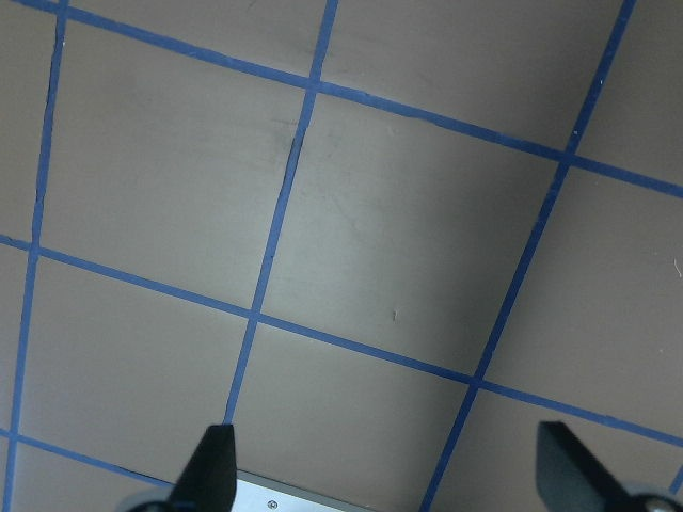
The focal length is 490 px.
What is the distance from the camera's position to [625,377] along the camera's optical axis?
49.7 cm

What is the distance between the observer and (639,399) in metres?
0.502

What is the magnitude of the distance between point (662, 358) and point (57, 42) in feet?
2.165

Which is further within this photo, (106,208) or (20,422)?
(20,422)

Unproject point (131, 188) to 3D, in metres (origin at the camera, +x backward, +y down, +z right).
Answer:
(-0.491, -0.067, -0.213)

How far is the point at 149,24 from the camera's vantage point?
1.473 feet

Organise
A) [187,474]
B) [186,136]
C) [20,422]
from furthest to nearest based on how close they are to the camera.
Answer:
[20,422] → [186,136] → [187,474]

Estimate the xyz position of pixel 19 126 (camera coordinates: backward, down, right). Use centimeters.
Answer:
(-48.4, -12.7, -32.2)

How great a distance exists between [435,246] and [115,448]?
17.15 inches

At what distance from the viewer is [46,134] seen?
48.4 cm

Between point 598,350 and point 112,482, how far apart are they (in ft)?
1.860

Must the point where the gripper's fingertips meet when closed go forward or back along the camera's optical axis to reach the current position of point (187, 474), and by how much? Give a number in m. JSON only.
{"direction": "back", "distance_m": 0.044}

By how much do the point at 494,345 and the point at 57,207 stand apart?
1.532 ft

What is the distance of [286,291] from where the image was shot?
0.505m

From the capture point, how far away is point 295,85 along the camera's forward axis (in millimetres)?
452

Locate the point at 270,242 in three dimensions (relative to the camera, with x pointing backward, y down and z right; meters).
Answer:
(-0.493, -0.012, -0.076)

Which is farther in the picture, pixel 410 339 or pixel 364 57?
pixel 410 339

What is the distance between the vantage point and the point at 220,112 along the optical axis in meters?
0.464

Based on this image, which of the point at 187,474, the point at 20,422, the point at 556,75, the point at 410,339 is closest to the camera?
the point at 187,474

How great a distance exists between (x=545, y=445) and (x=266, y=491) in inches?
19.65

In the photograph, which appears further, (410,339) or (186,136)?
(410,339)

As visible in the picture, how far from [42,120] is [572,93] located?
1.636 ft

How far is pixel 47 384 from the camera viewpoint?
1.834ft

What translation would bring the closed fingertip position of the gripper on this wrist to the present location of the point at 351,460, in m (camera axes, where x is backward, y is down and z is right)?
(-0.389, 0.170, -0.006)

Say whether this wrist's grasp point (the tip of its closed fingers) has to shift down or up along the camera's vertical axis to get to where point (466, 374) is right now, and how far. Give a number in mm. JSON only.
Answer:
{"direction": "down", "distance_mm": 66}

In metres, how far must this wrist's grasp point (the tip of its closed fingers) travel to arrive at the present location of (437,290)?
0.340

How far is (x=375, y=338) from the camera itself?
1.672 feet
